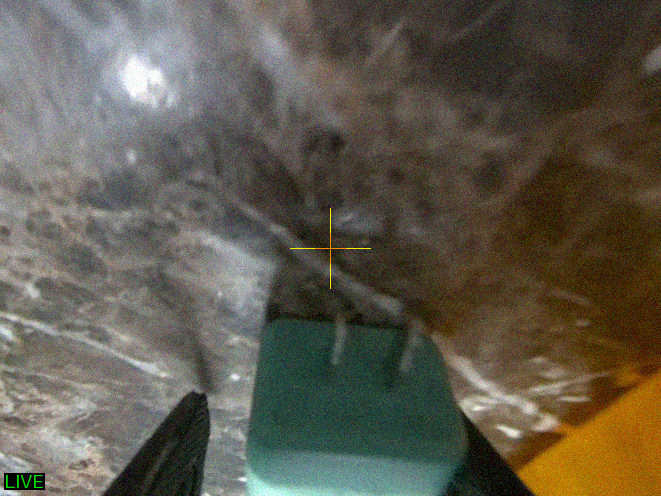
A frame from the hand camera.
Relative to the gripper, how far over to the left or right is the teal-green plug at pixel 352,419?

Right: 0.8 cm

